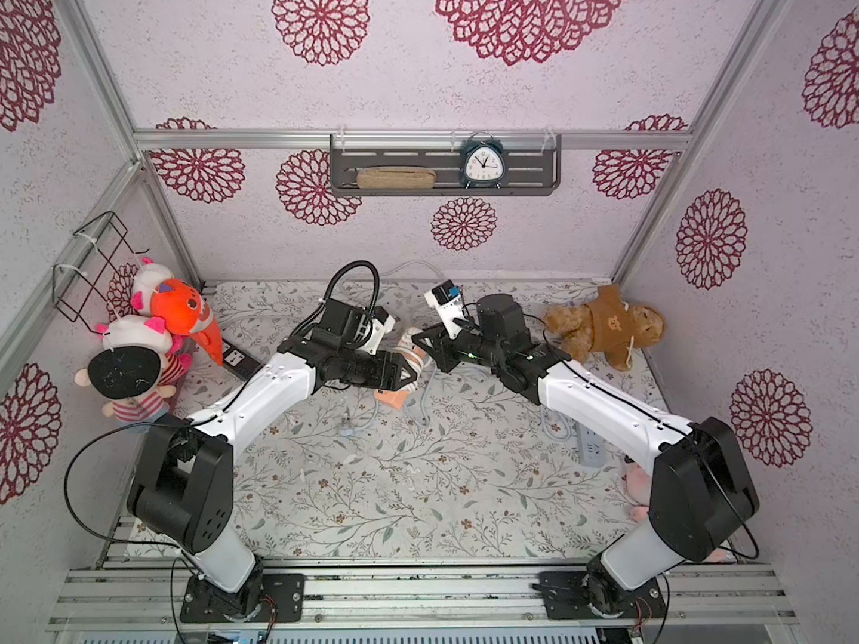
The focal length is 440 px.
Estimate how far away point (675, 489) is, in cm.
45.1
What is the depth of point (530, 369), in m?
0.61
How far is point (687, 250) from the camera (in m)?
1.01
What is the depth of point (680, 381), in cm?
99.8
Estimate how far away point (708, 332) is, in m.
0.95
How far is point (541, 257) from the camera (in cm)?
124.4
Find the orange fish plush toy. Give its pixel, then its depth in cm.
(184, 311), 90.8 cm
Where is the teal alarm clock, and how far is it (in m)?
(482, 169), 0.917 m
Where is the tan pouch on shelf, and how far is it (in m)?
(367, 178), 0.897 m
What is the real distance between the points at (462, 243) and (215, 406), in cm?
85.9
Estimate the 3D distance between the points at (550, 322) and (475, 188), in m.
0.35
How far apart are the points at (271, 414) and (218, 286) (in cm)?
78.7
